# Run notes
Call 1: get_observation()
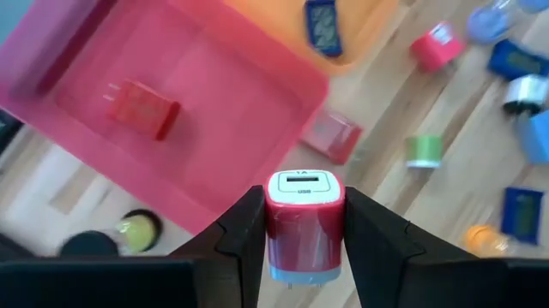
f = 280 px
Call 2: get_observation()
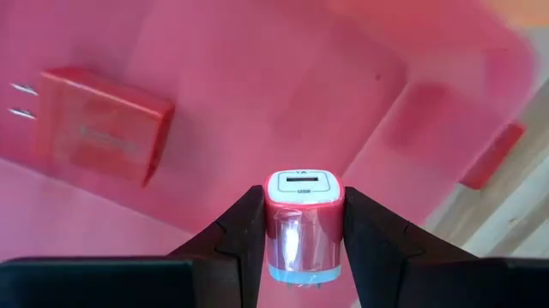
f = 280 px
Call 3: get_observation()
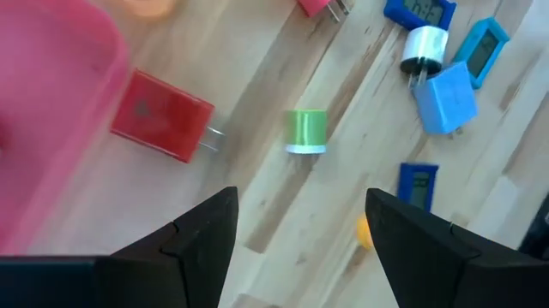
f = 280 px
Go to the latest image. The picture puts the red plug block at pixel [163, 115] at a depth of 7.3 inches.
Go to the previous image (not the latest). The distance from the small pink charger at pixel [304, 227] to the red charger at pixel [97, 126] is 4.3 inches.
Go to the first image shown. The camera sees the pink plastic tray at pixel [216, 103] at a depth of 12.2 inches.
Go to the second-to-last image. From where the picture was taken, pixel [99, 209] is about 6.9 inches away.
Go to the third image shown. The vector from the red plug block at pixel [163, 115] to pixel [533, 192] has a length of 17.5 inches.
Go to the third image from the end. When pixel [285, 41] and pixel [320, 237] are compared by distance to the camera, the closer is pixel [320, 237].
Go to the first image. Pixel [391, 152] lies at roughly 12.7 inches from the camera.
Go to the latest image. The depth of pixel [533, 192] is 13.9 inches.
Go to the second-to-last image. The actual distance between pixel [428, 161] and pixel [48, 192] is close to 9.6 inches.
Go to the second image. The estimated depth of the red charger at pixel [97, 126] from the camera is 5.2 inches.
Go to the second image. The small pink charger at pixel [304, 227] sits 3.7 inches from the camera.
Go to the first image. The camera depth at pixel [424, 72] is 12.8 inches.
